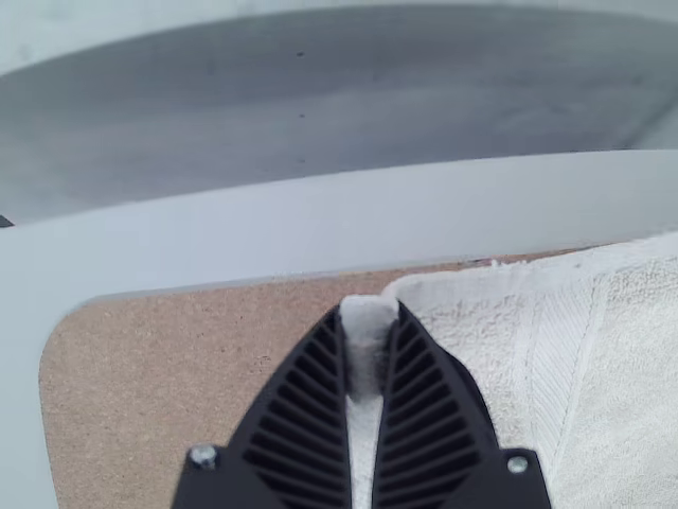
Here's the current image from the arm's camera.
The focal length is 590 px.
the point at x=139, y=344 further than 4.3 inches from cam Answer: Yep
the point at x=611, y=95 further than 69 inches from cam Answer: Nope
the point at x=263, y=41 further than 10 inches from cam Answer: Yep
